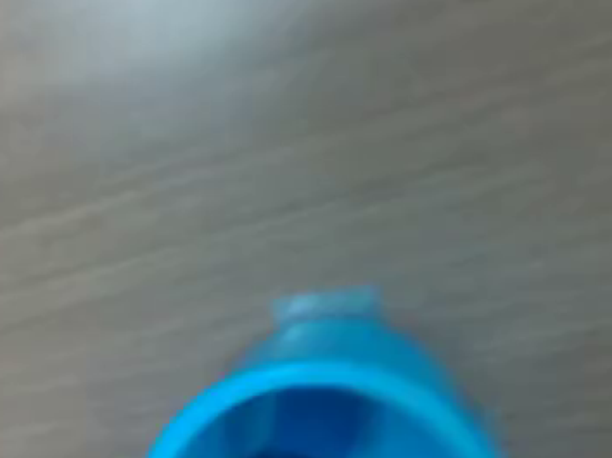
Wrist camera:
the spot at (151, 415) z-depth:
13.7 inches.
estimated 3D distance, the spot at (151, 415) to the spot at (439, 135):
5.2 inches.
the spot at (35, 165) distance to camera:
13.1 inches.
